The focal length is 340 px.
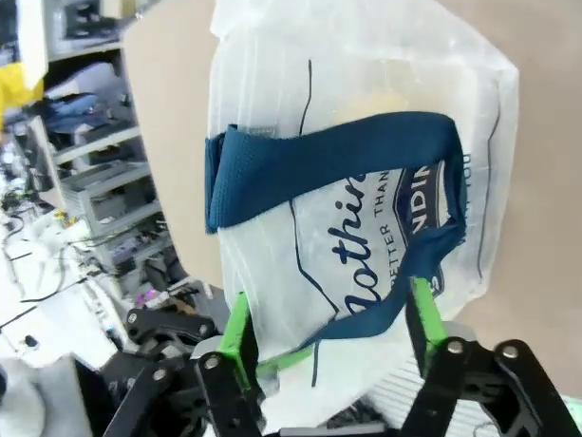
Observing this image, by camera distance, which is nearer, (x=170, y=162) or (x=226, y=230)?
(x=226, y=230)

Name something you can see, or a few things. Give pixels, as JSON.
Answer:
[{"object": "strap", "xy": [325, 159]}]

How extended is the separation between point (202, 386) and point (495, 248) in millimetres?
322

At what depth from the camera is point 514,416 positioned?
7.4 cm

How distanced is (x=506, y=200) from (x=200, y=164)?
477 millimetres

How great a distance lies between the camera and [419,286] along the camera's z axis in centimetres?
12.8

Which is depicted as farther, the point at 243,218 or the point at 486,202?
the point at 486,202

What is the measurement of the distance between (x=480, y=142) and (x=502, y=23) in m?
0.120

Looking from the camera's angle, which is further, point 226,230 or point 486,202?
point 486,202

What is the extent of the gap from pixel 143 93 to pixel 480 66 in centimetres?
63.3

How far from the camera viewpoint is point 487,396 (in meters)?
0.086

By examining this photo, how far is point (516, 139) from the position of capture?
268mm

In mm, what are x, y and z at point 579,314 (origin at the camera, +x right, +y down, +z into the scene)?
(303, 101, 260)

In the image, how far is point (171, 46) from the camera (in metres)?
0.544

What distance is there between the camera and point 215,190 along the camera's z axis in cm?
12.4

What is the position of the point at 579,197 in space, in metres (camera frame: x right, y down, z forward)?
(0.268, -0.021, 0.240)

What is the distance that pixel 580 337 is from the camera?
0.859 ft

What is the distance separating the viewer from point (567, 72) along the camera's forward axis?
0.702 feet
